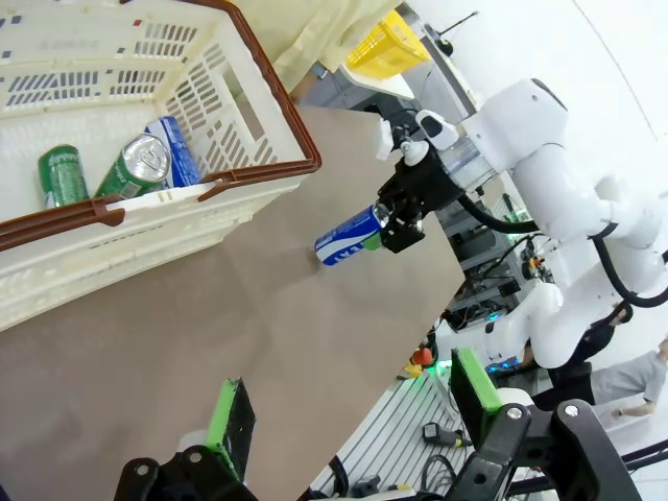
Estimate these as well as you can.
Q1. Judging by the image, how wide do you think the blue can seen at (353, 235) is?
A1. Roughly 4.6 centimetres.

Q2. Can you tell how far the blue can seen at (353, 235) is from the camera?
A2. Looks like 54.2 centimetres.

